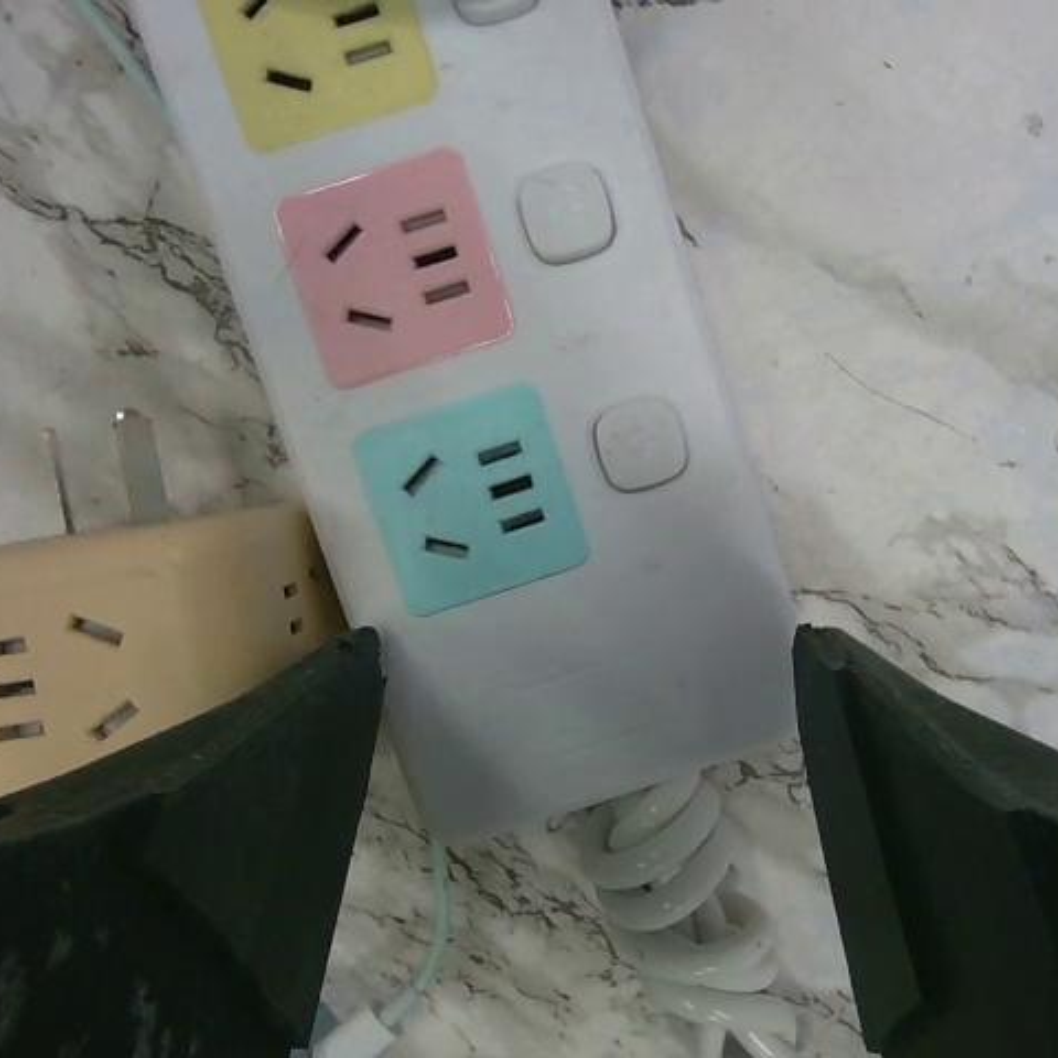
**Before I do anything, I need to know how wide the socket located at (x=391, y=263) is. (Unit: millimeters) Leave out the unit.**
34

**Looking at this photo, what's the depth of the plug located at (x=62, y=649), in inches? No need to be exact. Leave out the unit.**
5

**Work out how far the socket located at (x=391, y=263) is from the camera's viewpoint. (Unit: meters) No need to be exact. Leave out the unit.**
0.15

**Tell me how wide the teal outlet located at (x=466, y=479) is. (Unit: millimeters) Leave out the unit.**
34

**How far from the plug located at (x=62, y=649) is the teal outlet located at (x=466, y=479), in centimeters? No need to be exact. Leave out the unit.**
7

